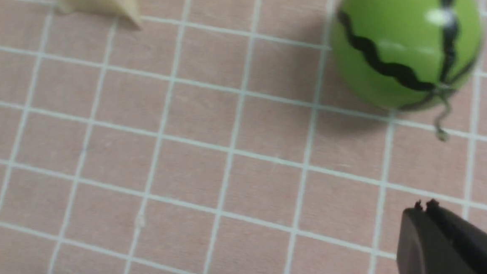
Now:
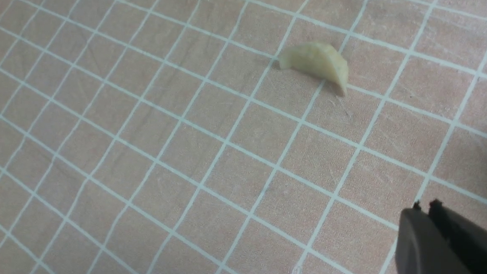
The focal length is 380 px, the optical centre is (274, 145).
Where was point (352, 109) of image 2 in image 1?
[155, 41]
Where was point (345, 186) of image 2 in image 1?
[168, 122]
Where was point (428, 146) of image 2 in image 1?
[235, 63]
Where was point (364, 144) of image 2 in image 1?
[177, 76]
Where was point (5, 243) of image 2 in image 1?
out of view
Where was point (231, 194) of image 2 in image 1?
[49, 165]
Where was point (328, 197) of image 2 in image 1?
[154, 138]
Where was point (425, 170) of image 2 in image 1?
[239, 86]
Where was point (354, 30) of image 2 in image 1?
out of view
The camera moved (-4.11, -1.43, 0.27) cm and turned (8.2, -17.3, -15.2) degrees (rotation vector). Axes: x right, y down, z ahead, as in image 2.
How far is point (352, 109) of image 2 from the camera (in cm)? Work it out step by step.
Match in image 1: (155, 41)
Lens distortion: small
Without the rotation = (155, 41) rotated by (-8.2, 17.3, 15.2) degrees = (296, 89)
Shift in x = 296 - 352 = -56 px
Pixels from centre = 296 - 274 = 22 px
Depth = (focal length · move right - pixels from centre · move ahead) / shift = (380 · (-4.11) - 22 · 0.27) / (-56) = (-1561.8 - 5.94) / (-56) = -1567.74 / (-56) = 28.0 cm
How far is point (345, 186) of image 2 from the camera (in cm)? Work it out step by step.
Match in image 1: (168, 122)
Lens distortion: small
Without the rotation = (168, 122) rotated by (-8.2, 17.3, 15.2) degrees = (287, 165)
Shift in x = 287 - 345 = -58 px
Pixels from centre = 287 - 274 = 13 px
Depth = (focal length · move right - pixels from centre · move ahead) / shift = (380 · (-4.11) - 13 · 0.27) / (-58) = (-1561.8 - 3.51) / (-58) = -1565.31 / (-58) = 27.0 cm
